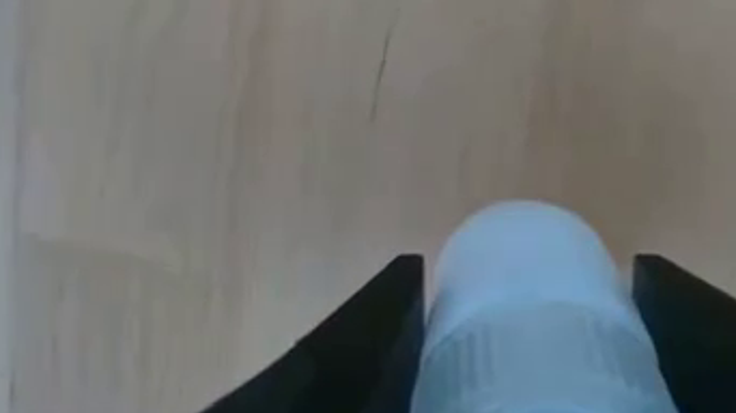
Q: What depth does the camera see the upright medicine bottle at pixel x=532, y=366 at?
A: 2.9 inches
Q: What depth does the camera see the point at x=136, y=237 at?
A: 5.7 inches
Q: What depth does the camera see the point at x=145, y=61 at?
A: 5.3 inches
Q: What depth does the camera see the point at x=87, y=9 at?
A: 5.3 inches
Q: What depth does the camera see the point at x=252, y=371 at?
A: 5.9 inches
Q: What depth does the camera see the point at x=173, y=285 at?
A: 5.8 inches
